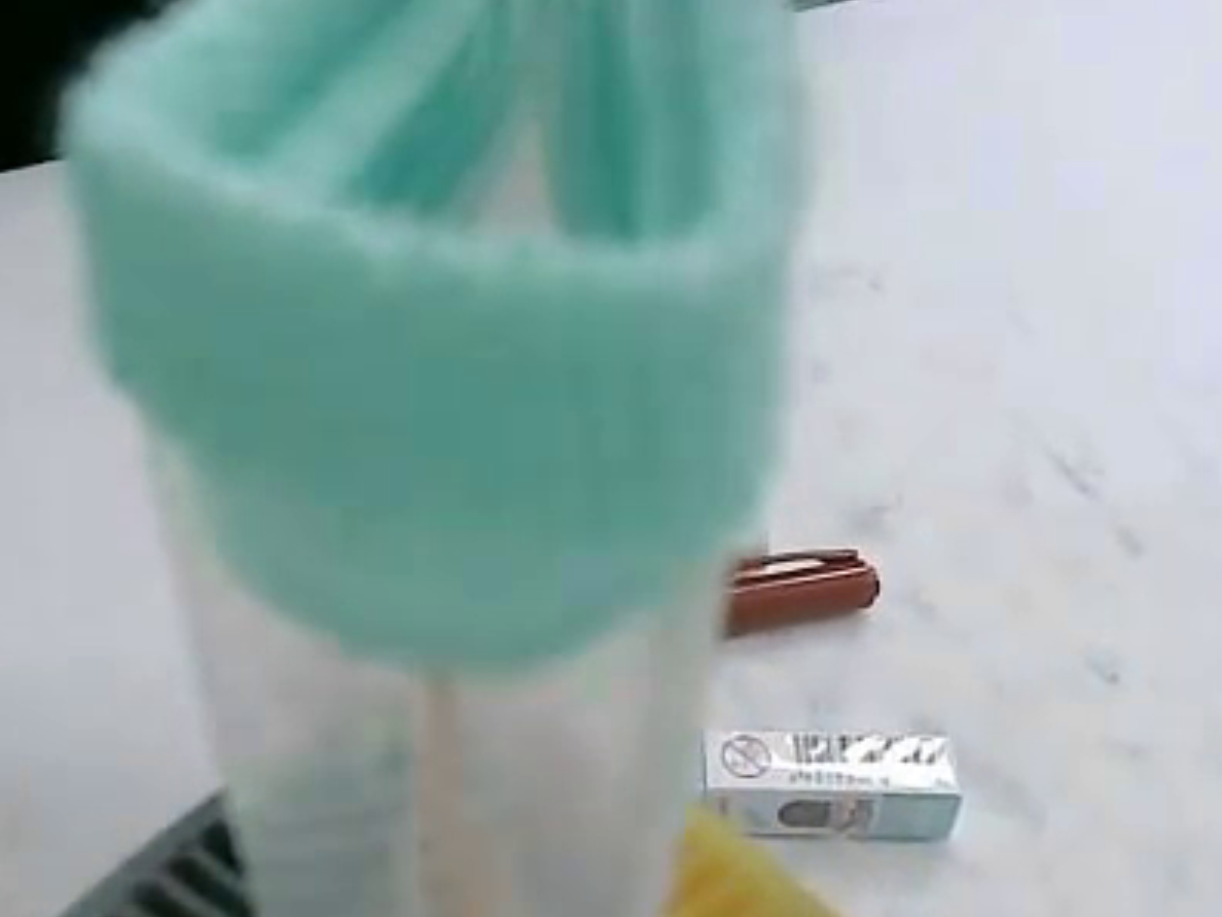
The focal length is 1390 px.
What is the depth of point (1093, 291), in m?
0.425
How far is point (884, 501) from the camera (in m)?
0.362
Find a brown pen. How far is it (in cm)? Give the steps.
Location: (797, 591)
Edge pixels: (730, 599), (879, 571)
Size in the image = sqrt((879 - 730)^2 + (599 - 571)^2) = 152 px
Real size: about 3.6 cm
Distance from the camera = focal length * real size / size in the image = 1390 * 3.6 / 152 = 32.9 cm
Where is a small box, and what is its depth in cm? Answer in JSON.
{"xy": [828, 785], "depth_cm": 28.3}
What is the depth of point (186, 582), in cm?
34.6
